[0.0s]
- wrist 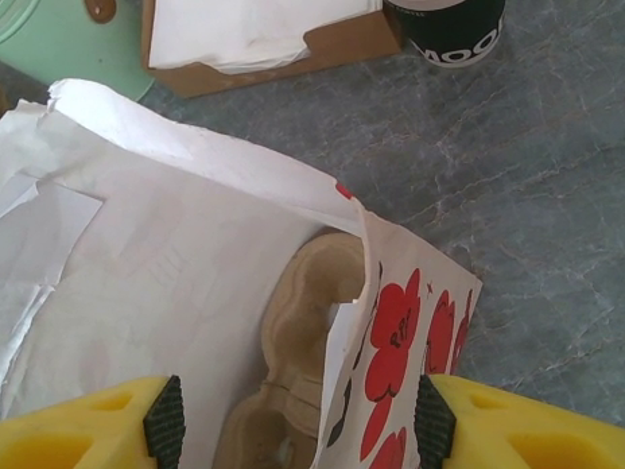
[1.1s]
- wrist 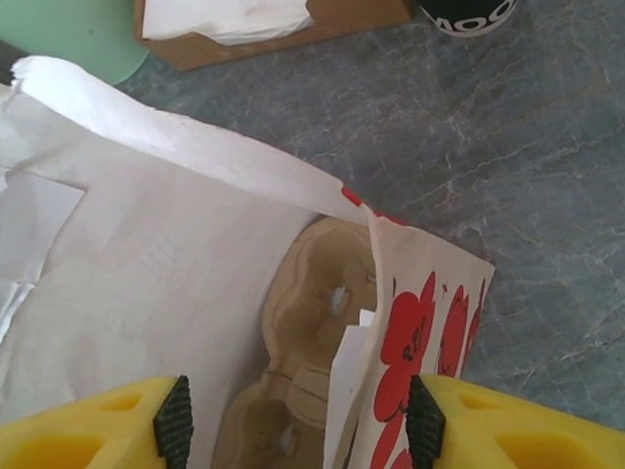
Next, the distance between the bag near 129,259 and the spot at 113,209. 2.9 centimeters
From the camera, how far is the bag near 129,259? 22.2 centimeters
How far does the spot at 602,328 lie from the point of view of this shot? 30.3 centimeters
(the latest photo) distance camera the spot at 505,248 32.8 centimeters
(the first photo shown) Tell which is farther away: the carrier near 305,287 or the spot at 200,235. The carrier near 305,287
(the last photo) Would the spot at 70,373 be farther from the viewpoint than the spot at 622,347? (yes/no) No
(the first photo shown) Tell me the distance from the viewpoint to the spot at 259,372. 36.6 centimeters
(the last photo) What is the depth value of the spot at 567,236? 31.6 centimeters
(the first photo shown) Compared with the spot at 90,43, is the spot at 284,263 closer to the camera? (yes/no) Yes
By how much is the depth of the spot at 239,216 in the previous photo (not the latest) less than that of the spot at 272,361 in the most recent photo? 4.9 centimeters
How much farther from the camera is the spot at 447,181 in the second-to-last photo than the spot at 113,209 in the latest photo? 16.7 centimeters
